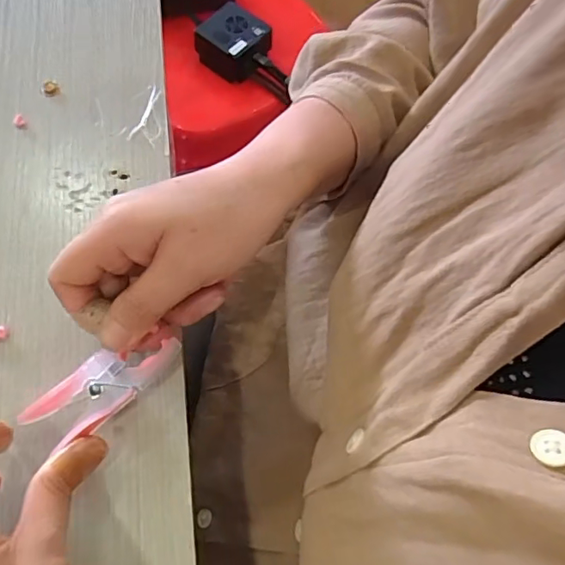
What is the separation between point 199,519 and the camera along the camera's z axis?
35.1 cm

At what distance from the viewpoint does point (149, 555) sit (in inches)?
9.68

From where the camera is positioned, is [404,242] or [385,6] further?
[385,6]

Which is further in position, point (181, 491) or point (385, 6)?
point (385, 6)

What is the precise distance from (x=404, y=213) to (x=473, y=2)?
0.170 metres

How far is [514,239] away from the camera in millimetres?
195

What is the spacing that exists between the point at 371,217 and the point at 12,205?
20.6 cm

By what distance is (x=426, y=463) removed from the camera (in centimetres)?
19.4

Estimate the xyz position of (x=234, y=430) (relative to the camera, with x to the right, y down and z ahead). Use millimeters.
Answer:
(-34, 94, 353)

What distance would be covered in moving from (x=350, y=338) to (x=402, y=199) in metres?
0.064

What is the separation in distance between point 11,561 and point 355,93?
0.266m

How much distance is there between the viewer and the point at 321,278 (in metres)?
0.323

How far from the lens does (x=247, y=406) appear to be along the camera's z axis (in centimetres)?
35.7

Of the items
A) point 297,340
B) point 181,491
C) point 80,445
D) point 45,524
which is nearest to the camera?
point 45,524

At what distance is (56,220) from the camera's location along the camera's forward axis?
0.294 meters

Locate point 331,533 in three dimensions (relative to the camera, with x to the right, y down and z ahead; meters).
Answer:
(0.018, 0.104, 0.237)

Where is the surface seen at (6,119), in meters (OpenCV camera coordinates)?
(-0.176, -0.104, 0.314)

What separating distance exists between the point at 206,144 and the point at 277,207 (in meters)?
0.466

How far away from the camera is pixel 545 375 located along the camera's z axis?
0.190 meters

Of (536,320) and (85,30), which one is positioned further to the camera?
(85,30)

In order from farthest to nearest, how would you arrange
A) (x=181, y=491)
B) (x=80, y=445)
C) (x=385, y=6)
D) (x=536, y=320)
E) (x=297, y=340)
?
(x=385, y=6), (x=297, y=340), (x=181, y=491), (x=80, y=445), (x=536, y=320)

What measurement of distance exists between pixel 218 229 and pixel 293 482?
174mm

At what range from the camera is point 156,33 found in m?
0.351
